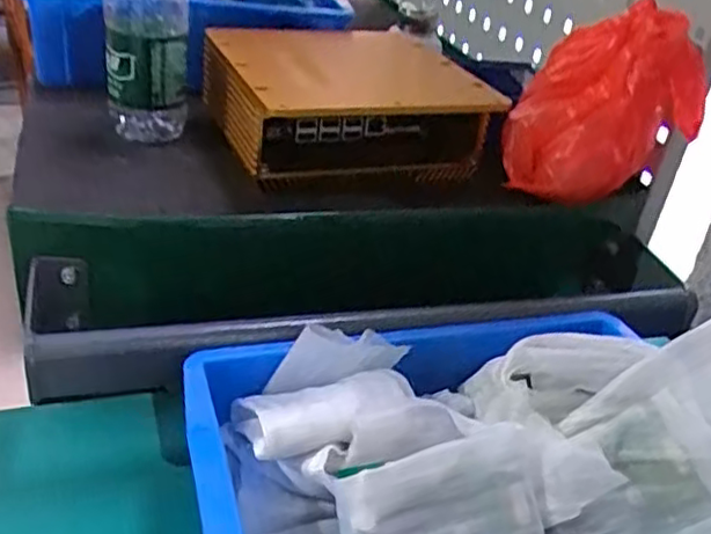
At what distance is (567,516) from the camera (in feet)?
1.14

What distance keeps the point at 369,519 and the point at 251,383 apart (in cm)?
12.9

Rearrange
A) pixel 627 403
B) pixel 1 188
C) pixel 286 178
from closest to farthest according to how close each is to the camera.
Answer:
pixel 627 403 → pixel 286 178 → pixel 1 188

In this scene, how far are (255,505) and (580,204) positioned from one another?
0.34 meters

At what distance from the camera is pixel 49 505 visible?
1.397 ft

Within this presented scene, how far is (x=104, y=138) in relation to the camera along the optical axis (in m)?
0.55

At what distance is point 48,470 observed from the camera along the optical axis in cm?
44.6

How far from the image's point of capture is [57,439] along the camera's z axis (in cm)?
46.6

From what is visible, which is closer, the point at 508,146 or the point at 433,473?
the point at 433,473

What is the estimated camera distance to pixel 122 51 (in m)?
0.53

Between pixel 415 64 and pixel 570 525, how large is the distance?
37.1 centimetres

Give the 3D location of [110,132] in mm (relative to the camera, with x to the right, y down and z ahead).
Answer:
(-190, -104, 574)

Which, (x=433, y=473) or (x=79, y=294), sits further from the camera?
(x=79, y=294)

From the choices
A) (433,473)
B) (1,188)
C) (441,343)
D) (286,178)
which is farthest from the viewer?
(1,188)

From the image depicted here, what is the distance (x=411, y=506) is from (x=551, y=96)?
33.8 centimetres

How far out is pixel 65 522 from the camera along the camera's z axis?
0.42 m

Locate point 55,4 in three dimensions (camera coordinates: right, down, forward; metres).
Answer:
(-0.250, -0.219, 0.616)

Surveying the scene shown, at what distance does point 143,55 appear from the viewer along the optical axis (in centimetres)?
52.1

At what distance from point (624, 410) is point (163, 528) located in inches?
10.41

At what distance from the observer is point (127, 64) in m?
0.53

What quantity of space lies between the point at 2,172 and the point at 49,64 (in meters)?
1.62

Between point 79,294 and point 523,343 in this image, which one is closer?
point 523,343

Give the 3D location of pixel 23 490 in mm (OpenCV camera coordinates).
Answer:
(-196, 132, 431)
